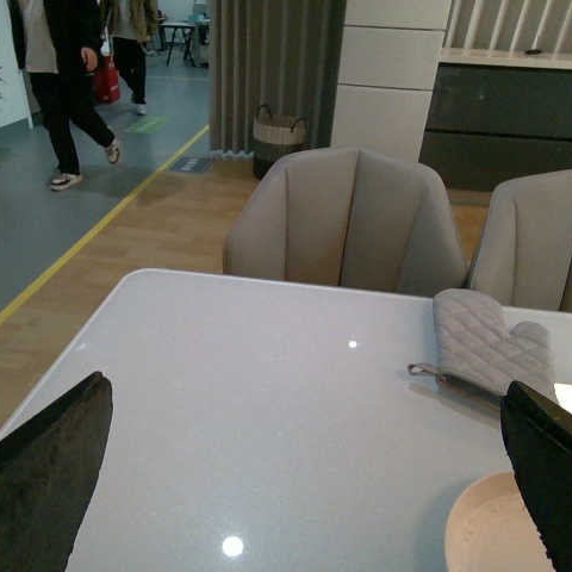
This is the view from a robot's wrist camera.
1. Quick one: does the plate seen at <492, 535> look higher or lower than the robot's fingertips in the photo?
lower
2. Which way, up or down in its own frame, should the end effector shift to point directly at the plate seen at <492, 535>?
down
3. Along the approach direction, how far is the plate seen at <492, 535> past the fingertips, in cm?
18 cm
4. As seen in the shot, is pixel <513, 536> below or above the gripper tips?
below
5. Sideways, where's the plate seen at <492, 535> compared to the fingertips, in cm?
right 20 cm
